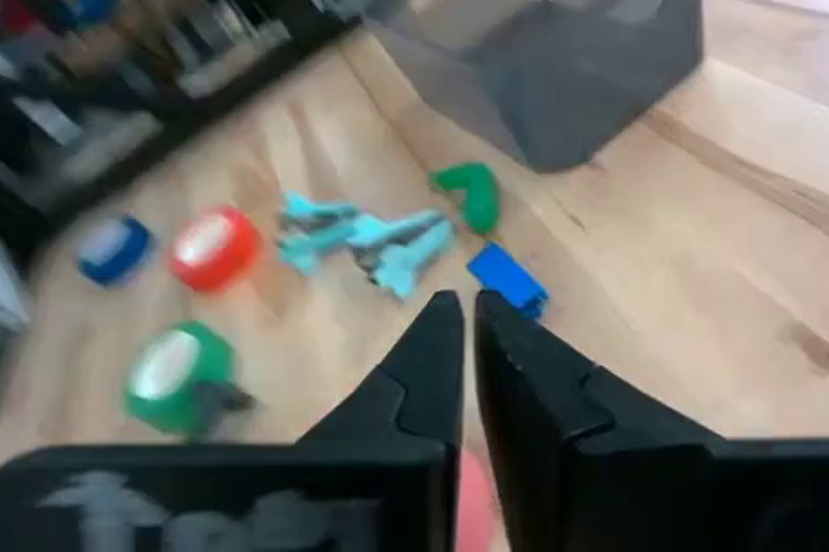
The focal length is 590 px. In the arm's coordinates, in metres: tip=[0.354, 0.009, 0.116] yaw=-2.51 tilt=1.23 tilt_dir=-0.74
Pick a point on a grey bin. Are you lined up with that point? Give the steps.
Grey bin: pixel (543, 38)
Where the gripper would land, going straight down: (652, 542)
Offset right in the image: about 0.023 m (measured in the arm's xy plane; from this camera angle, the point appears left of the landing spot)
Offset up in the image: about 0.186 m
Image right, in the arm's axes = (cos(yaw), sin(yaw)) = (cos(-2.51), sin(-2.51)) = (-0.807, -0.590)
Image up, in the arm's axes = (-sin(yaw), cos(yaw)) = (0.590, -0.807)
Move = offset right * image right + offset up * image up = 0.023 * (-0.807, -0.590) + 0.186 * (0.590, -0.807) = (0.091, -0.164) m
Target = tip + move = (0.354, 0.009) + (0.091, -0.164) = (0.445, -0.155) m
Length of the move = sqrt(0.091^2 + (-0.164)^2) = 0.188 m
Lined up (within 0.02 m)? 0.188 >= 0.02, so no
